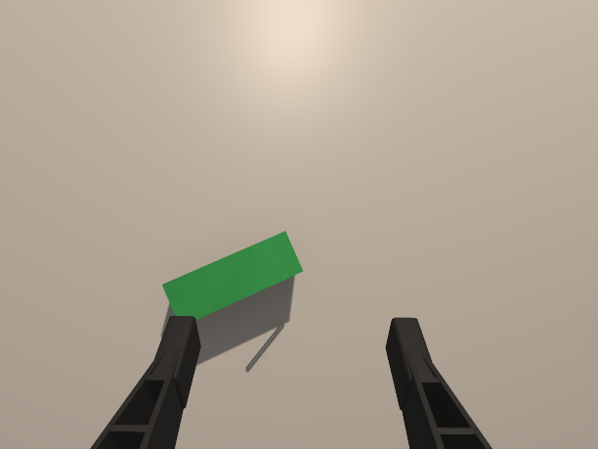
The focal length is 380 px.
Give me the range from the camera to the block @ [233, 277]. -> approx. 27.7 cm
What's the distance between pixel [493, 254] and the block @ [233, 277]? -> approx. 24.5 cm
Where along the depth axis is pixel [148, 0], counting from the camera? -> approx. 34.4 cm
Estimate how far from the lens pixel [255, 89] is. -> approx. 34.7 cm
